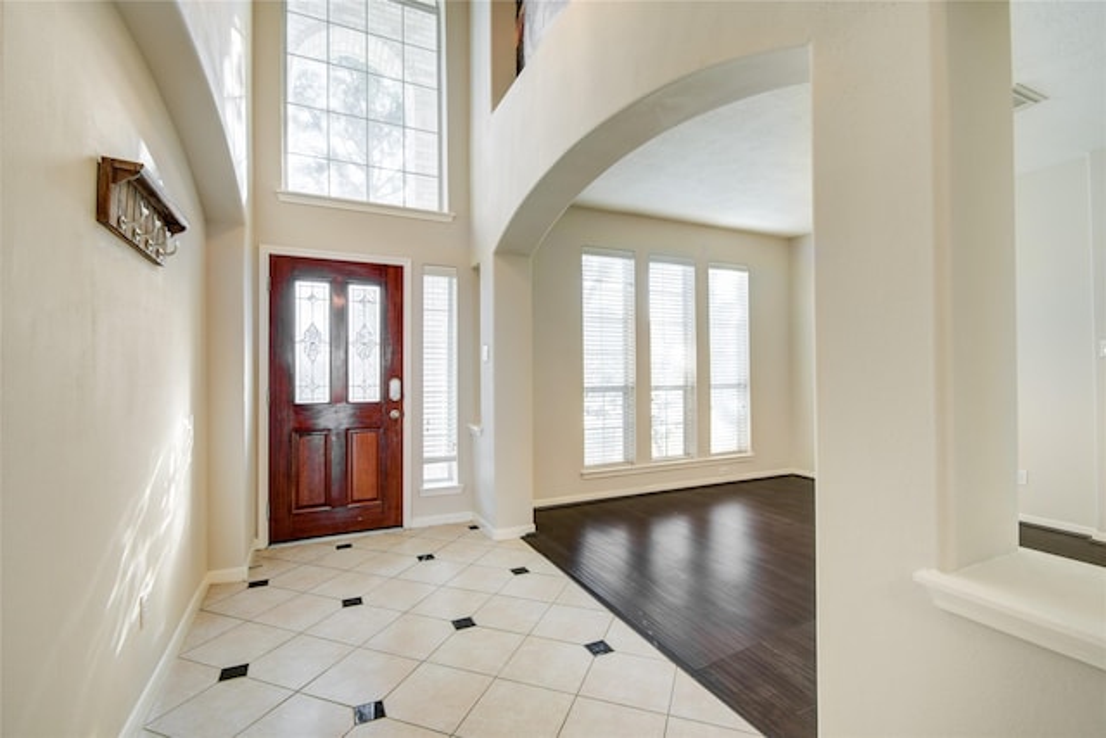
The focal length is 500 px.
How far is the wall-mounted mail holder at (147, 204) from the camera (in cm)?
163.8
